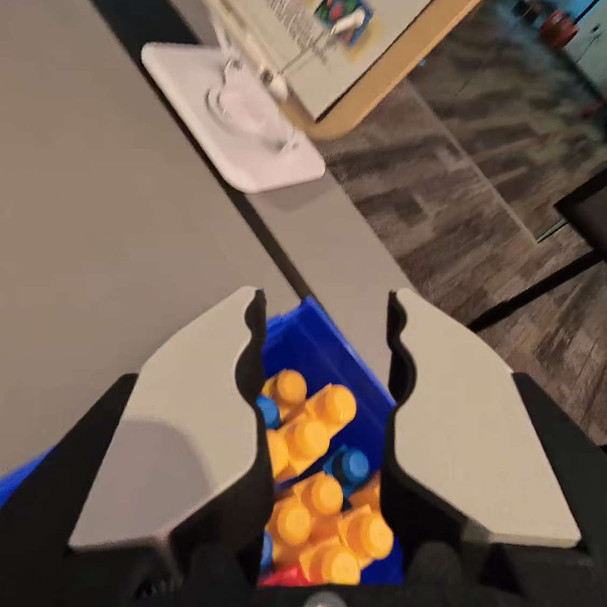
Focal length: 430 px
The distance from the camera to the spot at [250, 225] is 49 cm.
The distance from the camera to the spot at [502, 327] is 192 cm.
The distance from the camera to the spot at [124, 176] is 44 cm.
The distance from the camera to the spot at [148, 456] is 8 cm.
